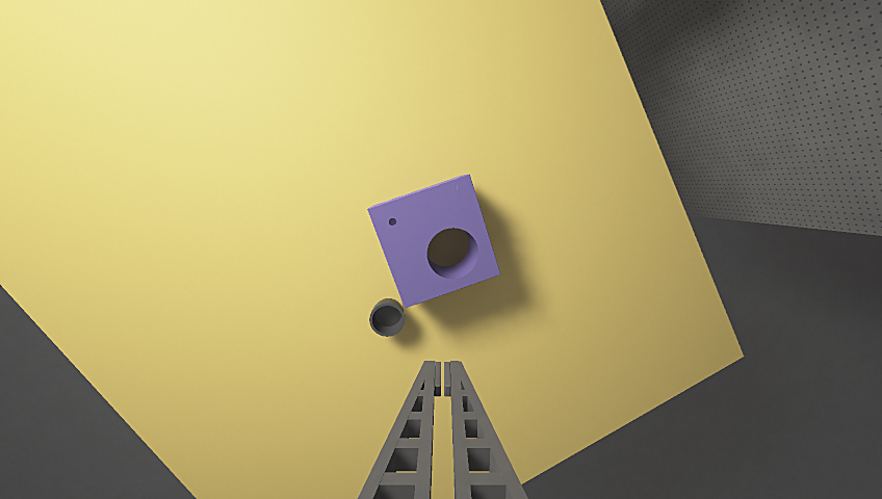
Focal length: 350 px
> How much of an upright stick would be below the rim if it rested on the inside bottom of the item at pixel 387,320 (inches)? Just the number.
0.6
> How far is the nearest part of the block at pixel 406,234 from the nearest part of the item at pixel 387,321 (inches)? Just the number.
0.4
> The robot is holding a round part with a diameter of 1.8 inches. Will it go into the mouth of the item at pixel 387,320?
No
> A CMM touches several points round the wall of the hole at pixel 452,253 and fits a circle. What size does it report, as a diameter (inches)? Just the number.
1.7
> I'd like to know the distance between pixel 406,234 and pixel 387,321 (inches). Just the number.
4.0
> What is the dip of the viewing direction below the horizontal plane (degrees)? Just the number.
78
